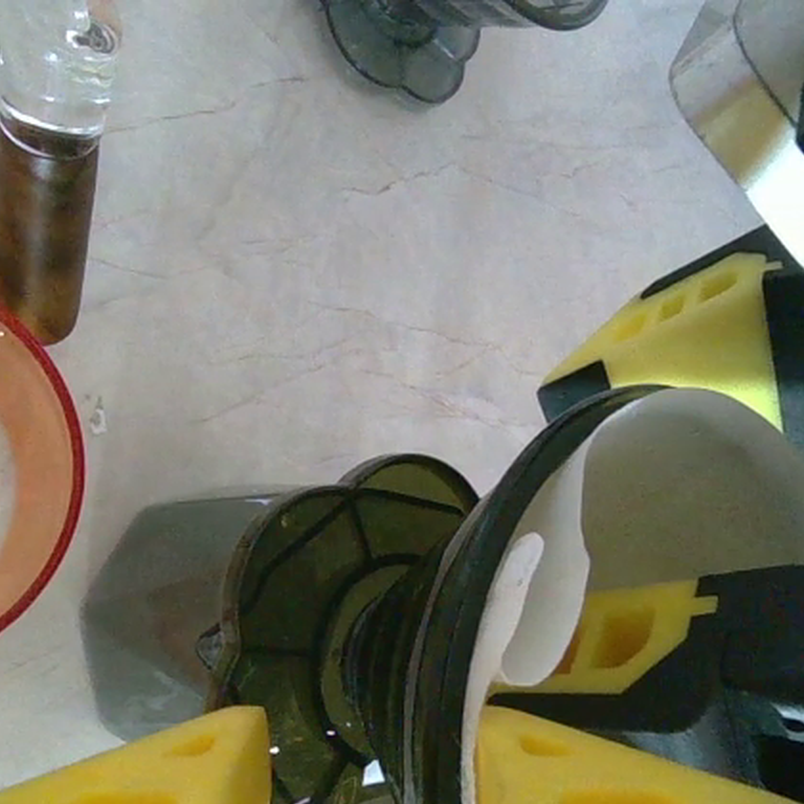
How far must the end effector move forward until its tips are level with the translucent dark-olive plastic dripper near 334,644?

About 0.062 m, forward only.

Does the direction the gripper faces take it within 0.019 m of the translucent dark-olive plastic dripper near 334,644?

no

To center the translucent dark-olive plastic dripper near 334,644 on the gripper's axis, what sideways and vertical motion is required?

You'd move 0.006 m left and 0.035 m down.

